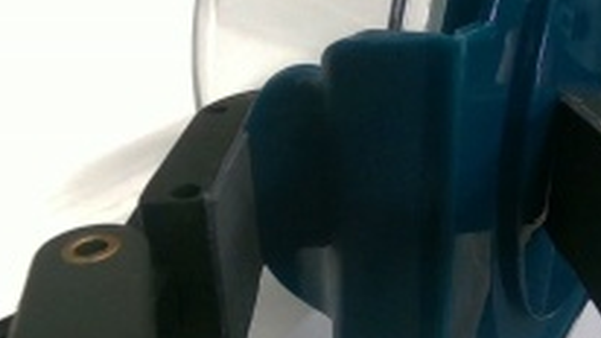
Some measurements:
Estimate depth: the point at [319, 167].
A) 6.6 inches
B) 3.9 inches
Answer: B
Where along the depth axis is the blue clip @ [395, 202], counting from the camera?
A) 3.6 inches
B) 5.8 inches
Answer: A
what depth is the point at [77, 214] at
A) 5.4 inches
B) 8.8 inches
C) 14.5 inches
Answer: C
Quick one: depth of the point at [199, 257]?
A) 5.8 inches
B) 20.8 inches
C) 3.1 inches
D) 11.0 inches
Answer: C
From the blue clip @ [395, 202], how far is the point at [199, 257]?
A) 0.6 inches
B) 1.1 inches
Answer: B
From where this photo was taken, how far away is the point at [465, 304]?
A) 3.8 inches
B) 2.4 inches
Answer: A
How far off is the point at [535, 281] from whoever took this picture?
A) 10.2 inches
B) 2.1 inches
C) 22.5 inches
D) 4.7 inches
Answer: D
